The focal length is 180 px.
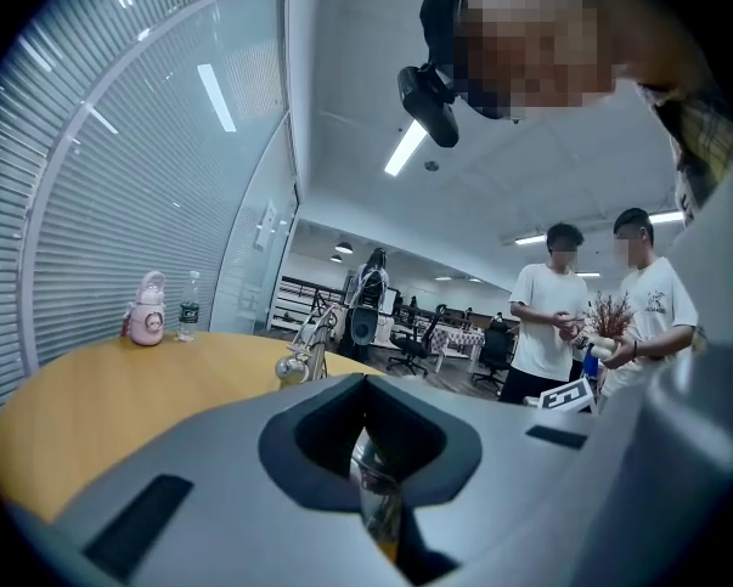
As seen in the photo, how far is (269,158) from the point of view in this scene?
3.887 ft

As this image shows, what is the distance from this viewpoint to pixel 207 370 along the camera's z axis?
0.37m

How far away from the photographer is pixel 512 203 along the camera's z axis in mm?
3091

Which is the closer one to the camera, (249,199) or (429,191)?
(249,199)

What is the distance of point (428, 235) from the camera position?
12.880 feet

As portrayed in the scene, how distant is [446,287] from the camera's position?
4897 millimetres

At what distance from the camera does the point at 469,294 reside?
16.165ft

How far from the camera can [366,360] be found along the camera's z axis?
109.57 inches

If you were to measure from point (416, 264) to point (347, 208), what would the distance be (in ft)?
7.83

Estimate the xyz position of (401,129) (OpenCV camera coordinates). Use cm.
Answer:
(56.2, -256.1, 225.3)

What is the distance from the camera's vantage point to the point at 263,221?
1.59 metres

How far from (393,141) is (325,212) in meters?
1.77

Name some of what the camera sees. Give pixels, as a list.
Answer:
- pink bottle (146, 311)
- water bottle (190, 305)

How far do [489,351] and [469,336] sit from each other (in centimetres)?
48.1

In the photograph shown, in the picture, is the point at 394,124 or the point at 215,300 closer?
the point at 215,300

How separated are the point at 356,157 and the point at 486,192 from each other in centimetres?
273.1

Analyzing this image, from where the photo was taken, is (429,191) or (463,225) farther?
(463,225)

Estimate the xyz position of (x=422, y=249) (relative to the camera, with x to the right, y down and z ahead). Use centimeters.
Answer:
(124.3, -97.0, 391.4)
